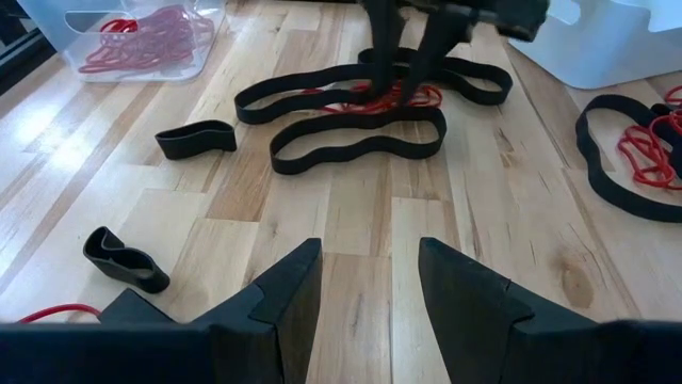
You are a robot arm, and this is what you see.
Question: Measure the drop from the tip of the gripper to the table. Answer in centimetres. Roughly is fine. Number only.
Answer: 9

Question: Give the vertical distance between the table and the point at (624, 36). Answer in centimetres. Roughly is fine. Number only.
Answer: 6

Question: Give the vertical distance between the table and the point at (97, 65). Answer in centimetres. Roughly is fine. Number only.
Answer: 2

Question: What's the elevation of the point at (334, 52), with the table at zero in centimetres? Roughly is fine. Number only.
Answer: 0

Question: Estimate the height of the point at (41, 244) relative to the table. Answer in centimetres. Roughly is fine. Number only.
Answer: 0

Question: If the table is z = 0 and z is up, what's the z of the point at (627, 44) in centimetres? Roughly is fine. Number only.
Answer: 5

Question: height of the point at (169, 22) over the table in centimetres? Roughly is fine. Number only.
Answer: 5

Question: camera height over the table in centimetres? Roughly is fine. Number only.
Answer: 19

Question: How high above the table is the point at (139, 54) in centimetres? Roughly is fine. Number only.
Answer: 3

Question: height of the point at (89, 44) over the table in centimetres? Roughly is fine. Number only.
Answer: 4

